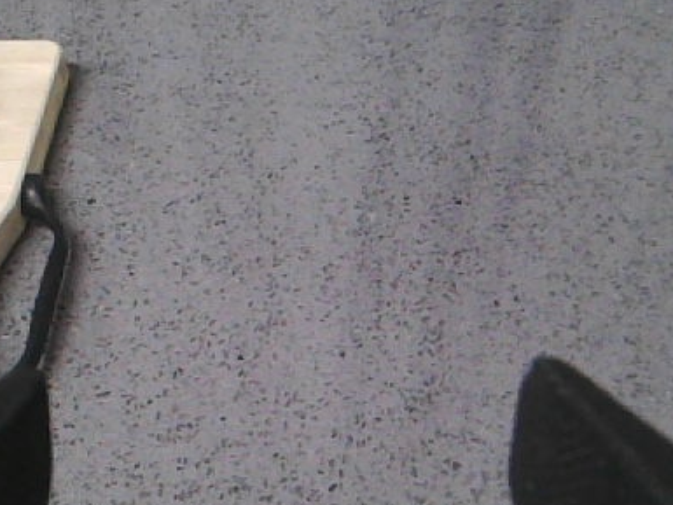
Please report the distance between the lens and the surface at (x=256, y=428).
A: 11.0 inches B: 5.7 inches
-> A
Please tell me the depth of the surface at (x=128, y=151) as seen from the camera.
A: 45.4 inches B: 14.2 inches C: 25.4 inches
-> B
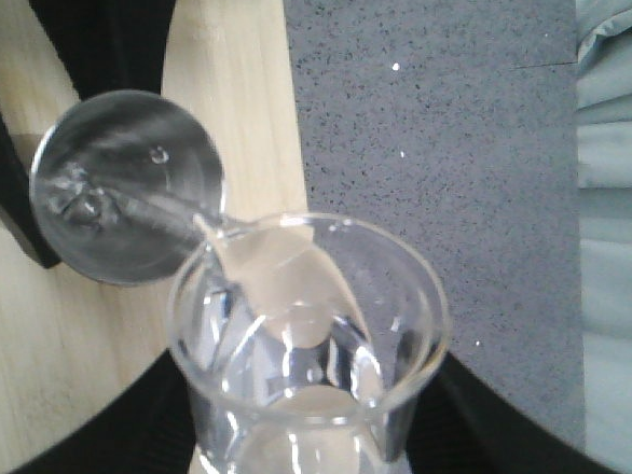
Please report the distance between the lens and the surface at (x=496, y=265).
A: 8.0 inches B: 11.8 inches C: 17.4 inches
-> C
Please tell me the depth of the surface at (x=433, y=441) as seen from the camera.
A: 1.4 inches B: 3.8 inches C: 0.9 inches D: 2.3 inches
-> B
